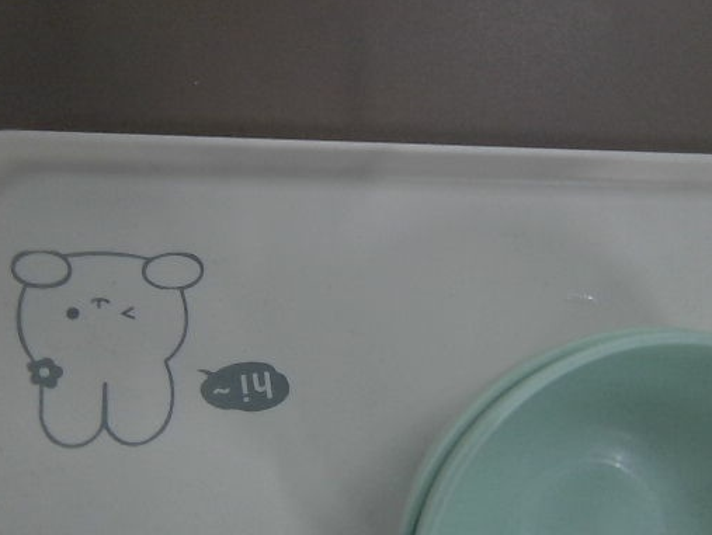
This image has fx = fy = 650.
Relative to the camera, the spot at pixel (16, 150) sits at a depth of 20.6 cm.
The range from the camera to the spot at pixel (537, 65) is 22.5 cm.
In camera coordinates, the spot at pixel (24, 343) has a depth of 21.0 cm.
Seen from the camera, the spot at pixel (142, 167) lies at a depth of 21.3 cm.
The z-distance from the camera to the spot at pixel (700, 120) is 22.9 cm.
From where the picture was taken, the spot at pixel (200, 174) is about 21.5 cm away.
